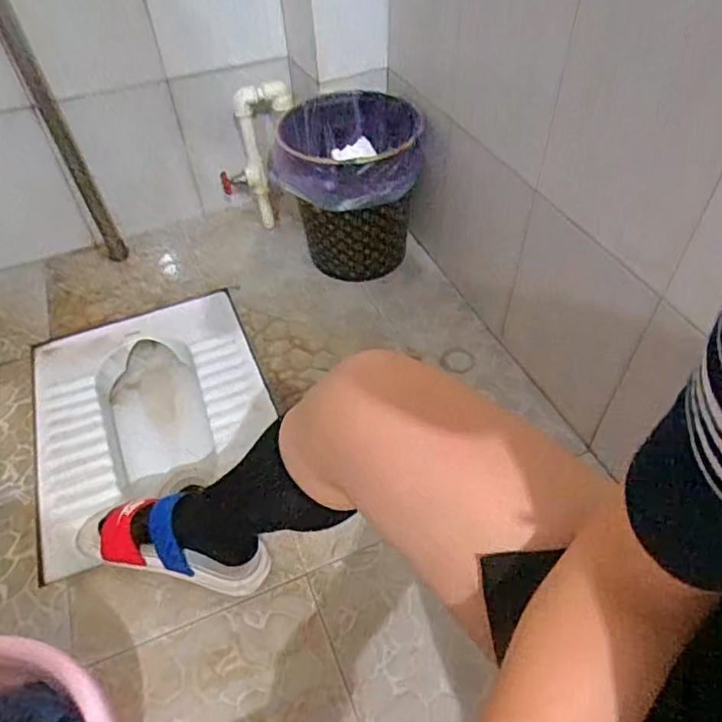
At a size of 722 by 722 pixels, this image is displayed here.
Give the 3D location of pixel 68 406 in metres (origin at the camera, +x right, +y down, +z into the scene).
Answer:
(-0.494, 0.077, 0.957)

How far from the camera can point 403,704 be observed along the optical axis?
648mm

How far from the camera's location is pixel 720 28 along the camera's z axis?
1.777 feet

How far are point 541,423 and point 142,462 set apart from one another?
0.682 meters

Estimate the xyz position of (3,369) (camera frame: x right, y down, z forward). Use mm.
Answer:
(-643, 14, 1019)

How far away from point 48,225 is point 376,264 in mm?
696

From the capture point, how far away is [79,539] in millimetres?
770

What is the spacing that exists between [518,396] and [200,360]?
557 mm

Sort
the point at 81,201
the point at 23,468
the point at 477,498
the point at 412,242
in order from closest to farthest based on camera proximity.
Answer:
the point at 477,498
the point at 23,468
the point at 412,242
the point at 81,201

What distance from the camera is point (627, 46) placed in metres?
0.521

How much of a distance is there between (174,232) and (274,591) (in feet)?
2.710

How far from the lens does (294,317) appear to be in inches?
41.58

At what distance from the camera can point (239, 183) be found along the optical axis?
3.831 feet

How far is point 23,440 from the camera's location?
0.913m

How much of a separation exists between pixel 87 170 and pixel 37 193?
0.113m

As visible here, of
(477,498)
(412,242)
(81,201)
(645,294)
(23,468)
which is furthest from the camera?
(81,201)

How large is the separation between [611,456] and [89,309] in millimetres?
964

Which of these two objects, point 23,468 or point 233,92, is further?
point 233,92

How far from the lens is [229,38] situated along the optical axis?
4.085ft

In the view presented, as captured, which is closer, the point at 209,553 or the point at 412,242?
the point at 209,553

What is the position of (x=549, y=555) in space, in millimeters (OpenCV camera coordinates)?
(133, 137, 400)

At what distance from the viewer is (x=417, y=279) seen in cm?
108.2

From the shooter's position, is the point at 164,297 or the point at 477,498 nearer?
the point at 477,498
